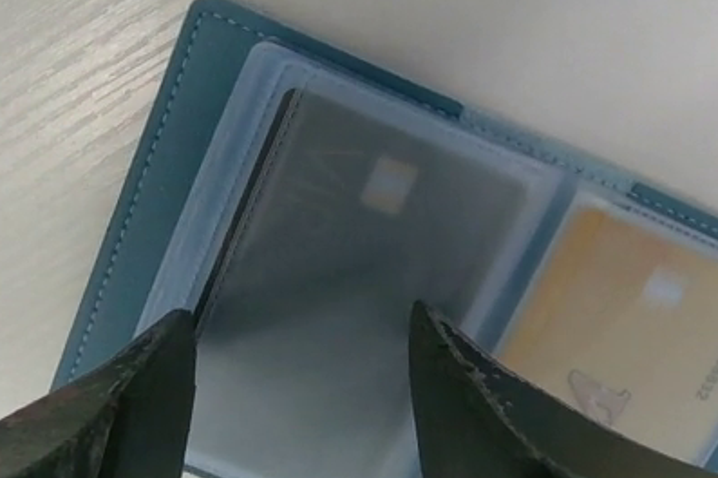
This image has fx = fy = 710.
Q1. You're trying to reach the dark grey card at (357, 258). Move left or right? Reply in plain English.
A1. Confirmed: right.

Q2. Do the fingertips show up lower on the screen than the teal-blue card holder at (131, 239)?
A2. Yes.

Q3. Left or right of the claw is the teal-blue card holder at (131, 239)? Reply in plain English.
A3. Confirmed: left.

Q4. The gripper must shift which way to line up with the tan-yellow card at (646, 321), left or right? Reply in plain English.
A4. Easy: right.

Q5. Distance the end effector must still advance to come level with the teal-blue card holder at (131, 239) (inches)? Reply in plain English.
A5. Around 0.5 inches to go.

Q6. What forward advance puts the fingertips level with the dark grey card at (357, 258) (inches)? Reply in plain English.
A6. The dark grey card at (357, 258) is 0.4 inches ahead.

